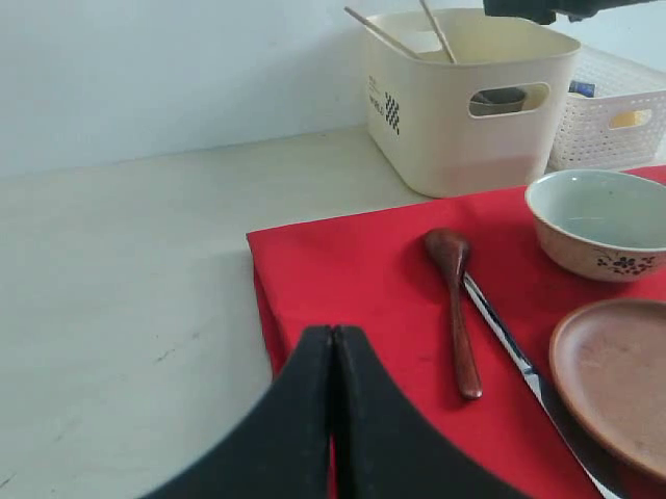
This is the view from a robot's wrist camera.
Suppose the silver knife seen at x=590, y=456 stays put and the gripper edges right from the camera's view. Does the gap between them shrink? yes
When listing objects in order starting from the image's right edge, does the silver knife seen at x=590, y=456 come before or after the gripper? before
